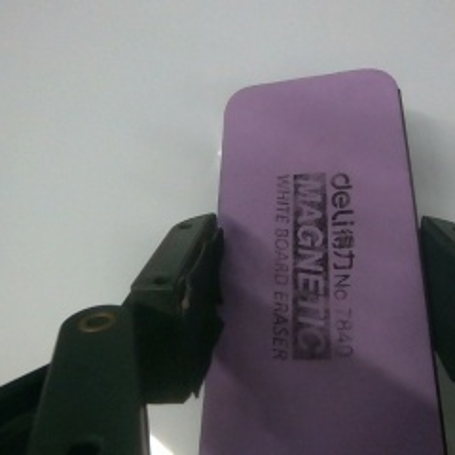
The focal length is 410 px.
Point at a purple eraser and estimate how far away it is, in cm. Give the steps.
Pixel: (319, 387)
Edges: (224, 262), (419, 262)
Apparent span = 419 - 224 = 195 px
Real span ≈ 4.0 cm
Distance from the camera = focal length · real span / apparent span = 410 · 4.0 / 195 = 8.4 cm
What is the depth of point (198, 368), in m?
0.076
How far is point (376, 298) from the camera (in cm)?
8.0
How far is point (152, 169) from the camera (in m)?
0.156
